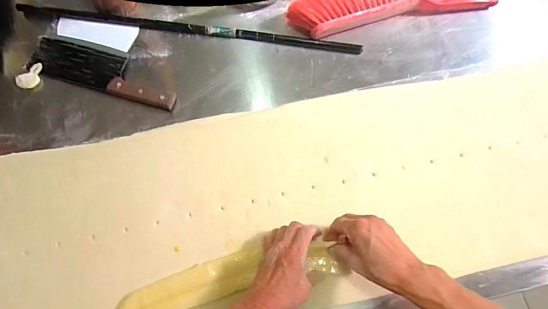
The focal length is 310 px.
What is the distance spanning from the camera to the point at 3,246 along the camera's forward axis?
0.465 m

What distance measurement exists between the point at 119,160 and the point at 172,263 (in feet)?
0.632

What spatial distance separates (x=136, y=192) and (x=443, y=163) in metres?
0.498

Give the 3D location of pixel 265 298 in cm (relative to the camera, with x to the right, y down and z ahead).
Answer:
(-1.0, 16.9, 36.1)

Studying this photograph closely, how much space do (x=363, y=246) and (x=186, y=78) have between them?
1.352ft

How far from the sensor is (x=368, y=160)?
0.512 meters

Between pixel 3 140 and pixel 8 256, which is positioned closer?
pixel 8 256

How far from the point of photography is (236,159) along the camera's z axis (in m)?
0.511

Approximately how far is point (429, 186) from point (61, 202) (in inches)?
23.24

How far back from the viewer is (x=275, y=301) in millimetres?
363

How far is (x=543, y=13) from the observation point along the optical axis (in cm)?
66.7

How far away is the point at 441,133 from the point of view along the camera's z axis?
526mm

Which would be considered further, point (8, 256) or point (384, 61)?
point (384, 61)

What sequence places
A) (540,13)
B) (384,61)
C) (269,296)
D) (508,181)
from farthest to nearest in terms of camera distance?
(540,13)
(384,61)
(508,181)
(269,296)

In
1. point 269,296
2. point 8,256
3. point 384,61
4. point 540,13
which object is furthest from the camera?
point 540,13

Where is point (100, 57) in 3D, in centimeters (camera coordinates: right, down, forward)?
(-32.2, -18.0, 57.3)

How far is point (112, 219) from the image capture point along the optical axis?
0.479m

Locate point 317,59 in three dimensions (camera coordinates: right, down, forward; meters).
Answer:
(0.079, -0.176, 0.581)

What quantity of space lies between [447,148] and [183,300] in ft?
1.556

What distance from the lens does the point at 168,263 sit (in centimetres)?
45.6

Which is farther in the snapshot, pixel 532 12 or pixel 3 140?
pixel 532 12

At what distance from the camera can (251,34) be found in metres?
0.587

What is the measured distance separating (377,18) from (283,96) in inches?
9.03
